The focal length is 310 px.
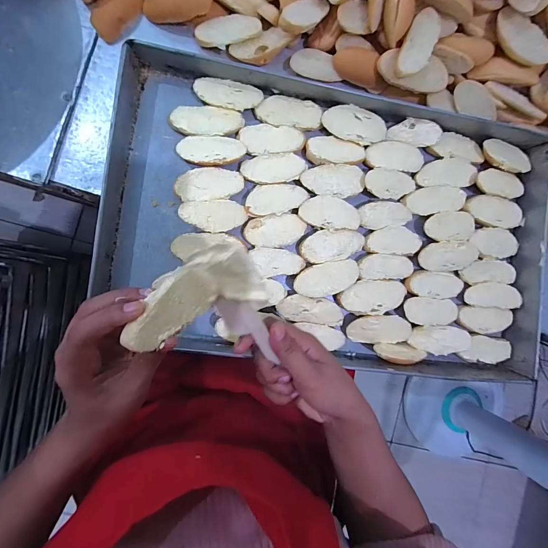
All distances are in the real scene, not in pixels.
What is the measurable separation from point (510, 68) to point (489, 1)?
97mm

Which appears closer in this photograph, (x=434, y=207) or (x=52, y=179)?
(x=52, y=179)

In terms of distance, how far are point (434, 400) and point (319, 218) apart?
1.018 metres

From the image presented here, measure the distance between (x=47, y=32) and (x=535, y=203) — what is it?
0.725 metres

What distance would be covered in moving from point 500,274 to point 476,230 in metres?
0.079

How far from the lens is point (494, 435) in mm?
1085

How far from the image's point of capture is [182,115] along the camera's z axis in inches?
15.45

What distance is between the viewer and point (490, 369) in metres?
0.497

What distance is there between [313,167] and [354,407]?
0.970ft

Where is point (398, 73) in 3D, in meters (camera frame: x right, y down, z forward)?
(0.163, -0.264, 0.388)

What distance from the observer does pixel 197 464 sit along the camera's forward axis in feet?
0.772

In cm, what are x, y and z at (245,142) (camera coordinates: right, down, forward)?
(-3.8, -18.0, 40.9)

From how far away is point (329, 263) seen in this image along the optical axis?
0.432 m

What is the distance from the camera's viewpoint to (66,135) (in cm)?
38.6

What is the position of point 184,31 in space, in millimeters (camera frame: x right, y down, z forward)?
(-123, -335, 402)

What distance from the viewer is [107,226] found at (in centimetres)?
37.4

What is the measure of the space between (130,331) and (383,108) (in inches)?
17.05

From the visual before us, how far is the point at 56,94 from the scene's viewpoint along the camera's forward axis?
14.88 inches

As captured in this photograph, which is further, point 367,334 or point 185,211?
point 367,334

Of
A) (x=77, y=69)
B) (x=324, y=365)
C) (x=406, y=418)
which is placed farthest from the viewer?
(x=406, y=418)

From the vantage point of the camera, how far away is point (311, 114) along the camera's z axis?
420mm

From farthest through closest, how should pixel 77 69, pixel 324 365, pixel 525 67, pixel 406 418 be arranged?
pixel 406 418
pixel 525 67
pixel 77 69
pixel 324 365

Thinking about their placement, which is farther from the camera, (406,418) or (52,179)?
(406,418)
